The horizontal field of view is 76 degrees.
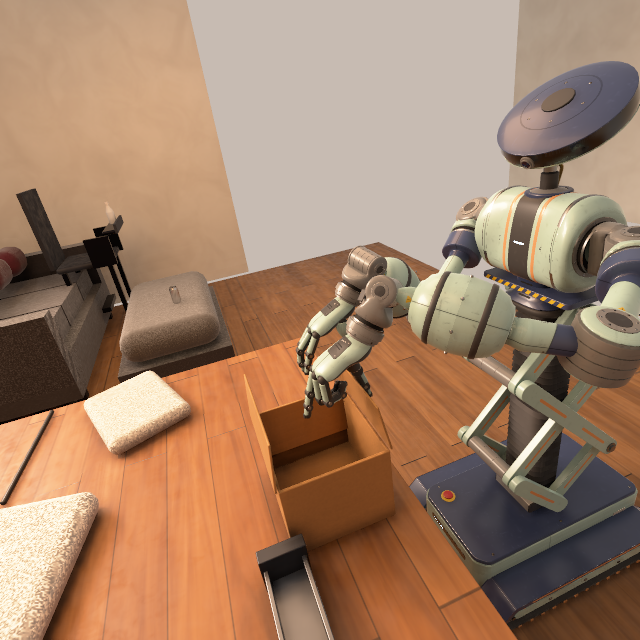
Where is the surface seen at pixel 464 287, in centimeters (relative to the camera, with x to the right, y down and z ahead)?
(20.4, -4.6, 57.6)

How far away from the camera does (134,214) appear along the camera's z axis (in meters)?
4.026

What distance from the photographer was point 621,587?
49.83 inches

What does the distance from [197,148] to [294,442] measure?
12.586 feet

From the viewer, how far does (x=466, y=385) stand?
2256 millimetres

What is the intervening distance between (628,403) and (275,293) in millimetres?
2802

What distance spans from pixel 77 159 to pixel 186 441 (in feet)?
12.142

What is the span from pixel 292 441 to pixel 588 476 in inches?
44.97

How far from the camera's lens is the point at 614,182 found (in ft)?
14.231

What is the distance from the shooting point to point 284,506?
66.5 cm

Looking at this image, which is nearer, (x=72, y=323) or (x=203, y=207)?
(x=72, y=323)

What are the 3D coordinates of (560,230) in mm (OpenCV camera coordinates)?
(503, -187, 854)

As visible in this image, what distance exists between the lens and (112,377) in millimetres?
2895

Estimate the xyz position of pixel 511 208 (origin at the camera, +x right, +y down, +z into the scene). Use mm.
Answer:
(465, -271, 990)

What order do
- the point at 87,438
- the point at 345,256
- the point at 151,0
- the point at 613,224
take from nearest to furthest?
the point at 613,224
the point at 87,438
the point at 151,0
the point at 345,256

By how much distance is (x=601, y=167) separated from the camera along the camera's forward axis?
4.426 m

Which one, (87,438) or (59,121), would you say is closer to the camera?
(87,438)

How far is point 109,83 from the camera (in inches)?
140.75

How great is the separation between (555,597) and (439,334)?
46.07 inches

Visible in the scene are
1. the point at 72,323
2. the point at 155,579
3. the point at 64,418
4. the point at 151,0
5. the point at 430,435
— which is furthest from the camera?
the point at 151,0

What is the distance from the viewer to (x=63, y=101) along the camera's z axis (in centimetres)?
351.7

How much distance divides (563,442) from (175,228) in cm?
385.0

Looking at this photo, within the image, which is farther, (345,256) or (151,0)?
(345,256)
